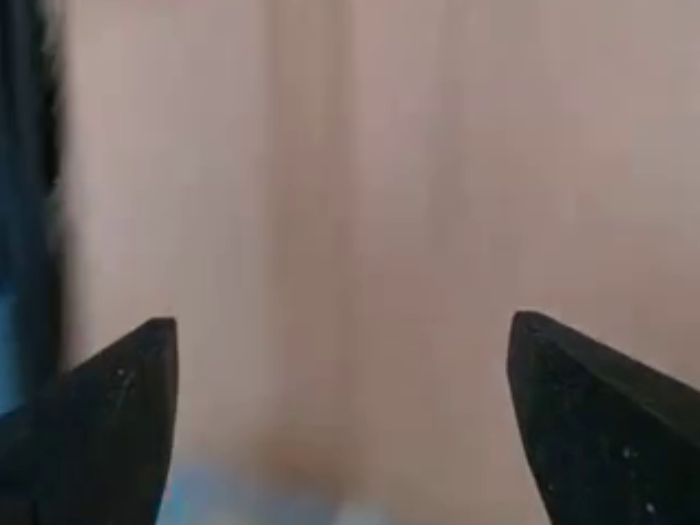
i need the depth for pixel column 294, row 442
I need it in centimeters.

Close to 21.2 centimeters.

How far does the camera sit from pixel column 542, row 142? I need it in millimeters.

Maybe 182 millimeters.

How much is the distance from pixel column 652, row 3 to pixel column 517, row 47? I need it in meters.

That's roughly 0.031 meters.

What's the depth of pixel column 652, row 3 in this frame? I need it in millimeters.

170 millimeters from the camera.

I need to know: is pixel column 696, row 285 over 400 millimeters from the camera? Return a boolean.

false

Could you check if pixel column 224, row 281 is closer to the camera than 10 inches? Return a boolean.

true

